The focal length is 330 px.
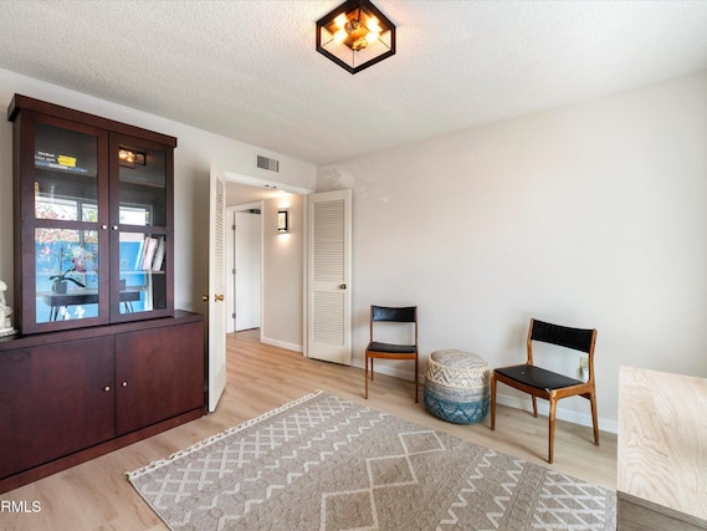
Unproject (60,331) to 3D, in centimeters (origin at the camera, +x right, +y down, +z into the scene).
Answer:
(-181, 41, 199)

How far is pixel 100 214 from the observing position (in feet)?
7.08

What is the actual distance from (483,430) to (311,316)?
91.5 inches

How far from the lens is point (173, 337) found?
96.0 inches

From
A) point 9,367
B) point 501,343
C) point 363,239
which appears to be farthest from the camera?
point 363,239

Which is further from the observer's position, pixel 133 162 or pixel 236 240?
pixel 236 240

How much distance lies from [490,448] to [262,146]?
341 centimetres

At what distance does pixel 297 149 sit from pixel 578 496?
3612mm

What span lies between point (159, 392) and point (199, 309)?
2.83ft

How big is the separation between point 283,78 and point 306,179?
193cm

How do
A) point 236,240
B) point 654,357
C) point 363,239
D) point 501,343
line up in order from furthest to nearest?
point 236,240 > point 363,239 > point 501,343 > point 654,357

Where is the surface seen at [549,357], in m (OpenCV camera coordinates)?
(1.57, 0.74, 2.65)

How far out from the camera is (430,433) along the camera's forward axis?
7.80 ft

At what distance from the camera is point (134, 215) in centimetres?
239

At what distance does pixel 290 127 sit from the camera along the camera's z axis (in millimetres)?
2992

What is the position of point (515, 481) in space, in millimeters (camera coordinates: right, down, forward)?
(916, 1229, 1870)

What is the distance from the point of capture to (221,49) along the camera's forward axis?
1.86m

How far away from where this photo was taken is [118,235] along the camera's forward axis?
225 cm

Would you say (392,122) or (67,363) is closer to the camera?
(67,363)

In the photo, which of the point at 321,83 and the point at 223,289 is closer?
the point at 321,83

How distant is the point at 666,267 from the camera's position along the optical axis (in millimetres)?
2246

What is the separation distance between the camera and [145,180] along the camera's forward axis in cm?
245

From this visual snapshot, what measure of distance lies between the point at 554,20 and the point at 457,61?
0.50 meters
